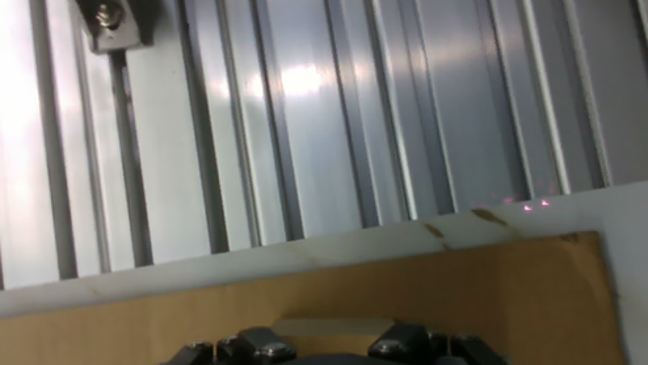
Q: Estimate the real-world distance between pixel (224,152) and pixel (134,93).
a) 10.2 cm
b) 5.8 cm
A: b)
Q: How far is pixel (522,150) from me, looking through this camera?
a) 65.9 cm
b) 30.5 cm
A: b)
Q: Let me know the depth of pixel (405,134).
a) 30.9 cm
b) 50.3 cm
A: a)
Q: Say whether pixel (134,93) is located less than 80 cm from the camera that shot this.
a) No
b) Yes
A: b)
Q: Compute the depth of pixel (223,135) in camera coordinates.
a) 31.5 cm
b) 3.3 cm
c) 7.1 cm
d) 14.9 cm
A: a)
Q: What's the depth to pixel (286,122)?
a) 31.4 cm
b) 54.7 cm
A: a)
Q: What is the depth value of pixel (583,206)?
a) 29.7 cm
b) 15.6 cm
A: a)
